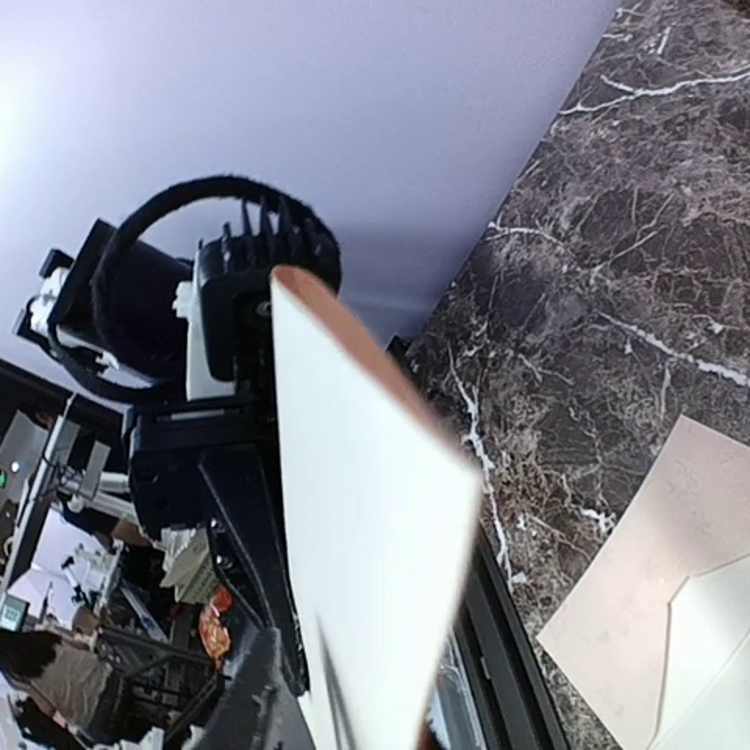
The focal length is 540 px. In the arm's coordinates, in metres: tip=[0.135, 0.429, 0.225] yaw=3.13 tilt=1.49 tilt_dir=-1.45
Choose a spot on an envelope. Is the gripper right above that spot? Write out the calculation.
Envelope: pixel (691, 636)
Where the gripper would land: (738, 700)
Gap right in the picture ≈ -0.009 m
Gap up in the picture ≈ 0.043 m
Picture right, in the arm's axes = (cos(yaw), sin(yaw)) = (cos(3.13), sin(3.13)) = (-1.000, 0.012)
Picture up, in the arm's axes = (-sin(yaw), cos(yaw)) = (-0.012, -1.000)
Move = gap right · picture right + gap up · picture up = -0.009 · (-1.000, 0.012) + 0.043 · (-0.012, -1.000) = (0.008, -0.043) m
New position = tip + move = (0.135, 0.429) + (0.008, -0.043) = (0.143, 0.386) m
Distance to move = √(0.008² + (-0.043)²) = 0.044 m
Lined up (within 0.02 m)? 0.044 ≥ 0.02, so no
